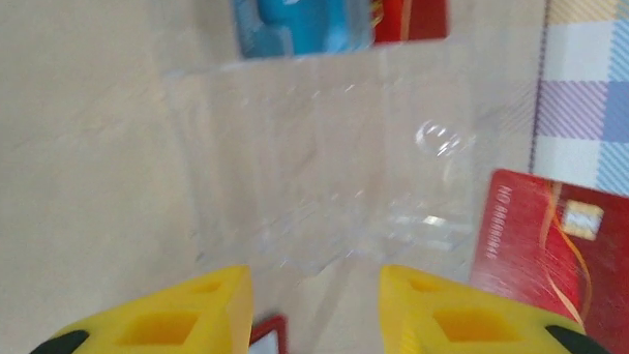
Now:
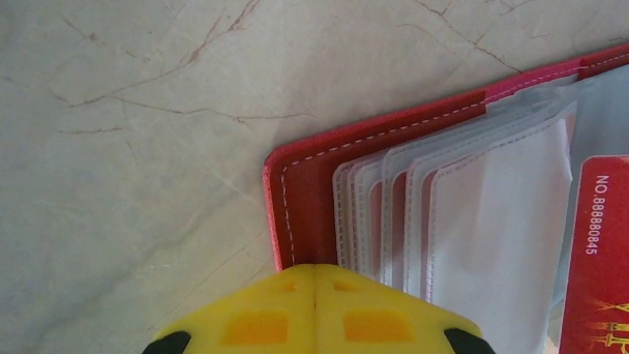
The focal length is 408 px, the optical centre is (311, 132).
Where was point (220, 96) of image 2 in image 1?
out of view
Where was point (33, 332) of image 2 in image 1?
out of view
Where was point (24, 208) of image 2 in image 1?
out of view
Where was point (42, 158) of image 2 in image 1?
out of view
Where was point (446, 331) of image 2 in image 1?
on the gripper
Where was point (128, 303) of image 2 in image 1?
out of view
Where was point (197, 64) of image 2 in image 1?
out of view
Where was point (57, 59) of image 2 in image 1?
out of view
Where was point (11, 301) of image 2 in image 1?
out of view
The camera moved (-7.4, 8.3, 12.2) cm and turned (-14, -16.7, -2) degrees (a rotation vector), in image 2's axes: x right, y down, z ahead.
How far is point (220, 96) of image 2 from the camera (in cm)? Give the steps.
Match in image 1: out of view, so can't triangulate
Depth ≈ 7.2 cm
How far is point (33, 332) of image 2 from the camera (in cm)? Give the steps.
Match in image 1: out of view, so can't triangulate
Depth ≈ 6.9 cm
